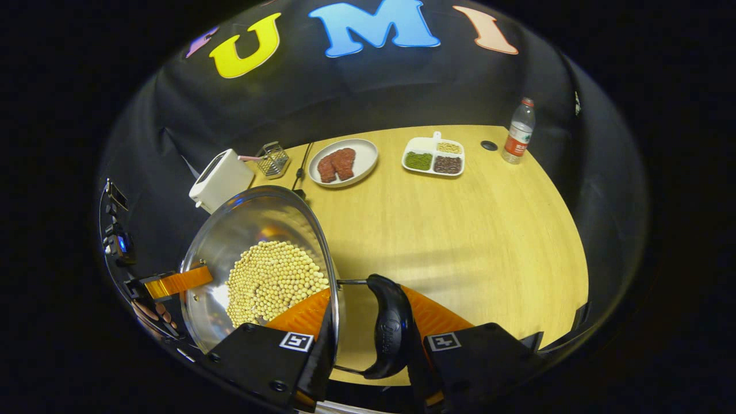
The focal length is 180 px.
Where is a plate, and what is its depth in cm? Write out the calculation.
Location: (366, 151)
Opposite edges: (308, 175), (378, 151)
Span in pixels = √((378 − 308)² + (175 − 151)²) = 74 px
Physical span ≈ 21.1 cm
Distance from the camera = focal length × physical span / span in pixels = 180 × 21.1 / 74 = 51.3 cm
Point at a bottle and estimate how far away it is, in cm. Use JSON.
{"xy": [517, 145], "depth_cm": 33.3}
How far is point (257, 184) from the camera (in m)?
0.567
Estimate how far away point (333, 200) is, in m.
0.446
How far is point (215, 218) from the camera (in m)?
0.201
